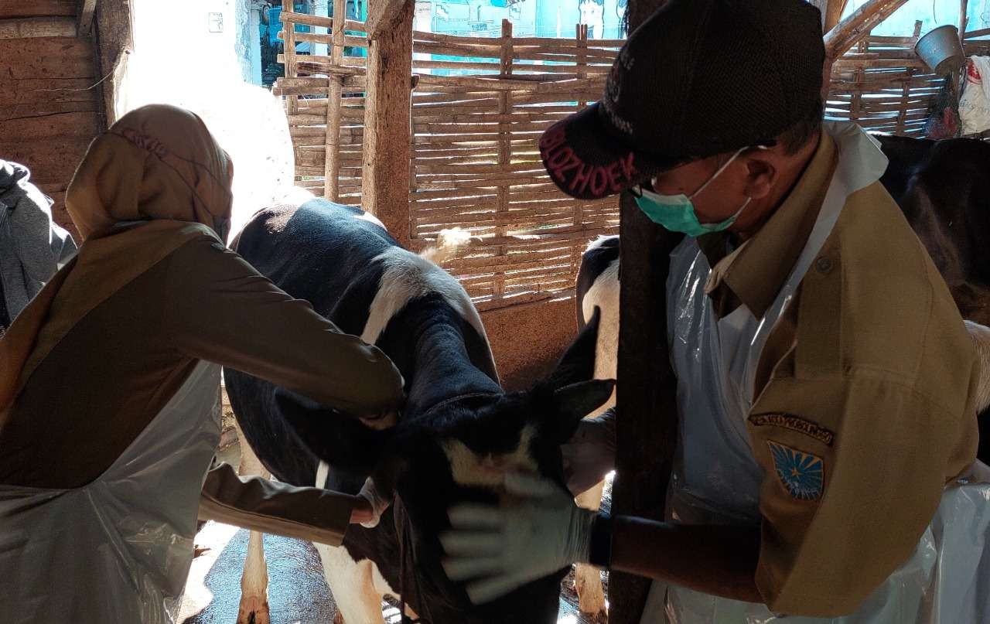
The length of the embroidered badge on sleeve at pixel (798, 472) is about nine centimetres.
